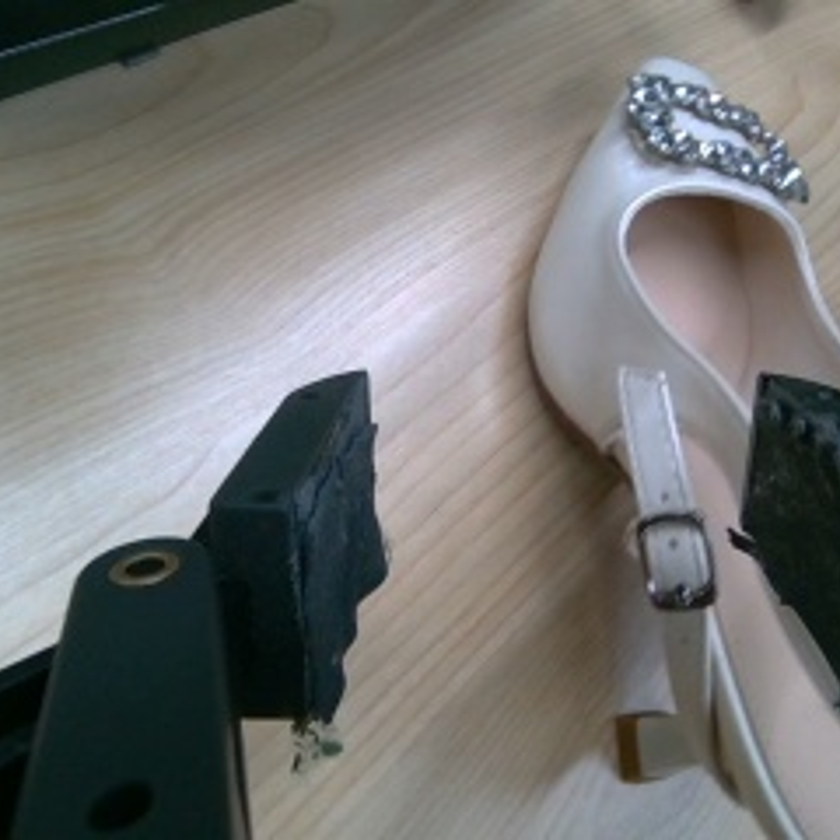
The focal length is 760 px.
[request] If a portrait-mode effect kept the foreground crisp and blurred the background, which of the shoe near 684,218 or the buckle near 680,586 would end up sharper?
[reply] the buckle
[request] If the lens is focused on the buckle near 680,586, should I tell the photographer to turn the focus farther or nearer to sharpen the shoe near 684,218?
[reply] farther
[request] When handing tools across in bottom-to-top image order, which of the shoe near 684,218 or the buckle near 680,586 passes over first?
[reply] the buckle
